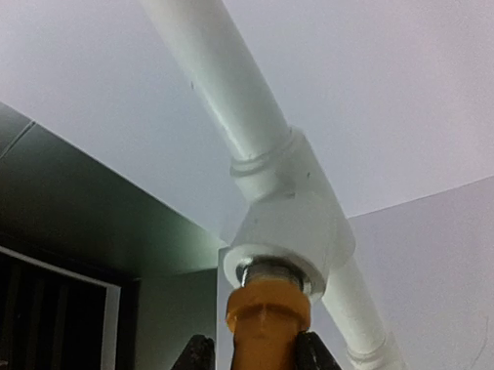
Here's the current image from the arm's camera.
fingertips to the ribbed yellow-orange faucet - 14 mm
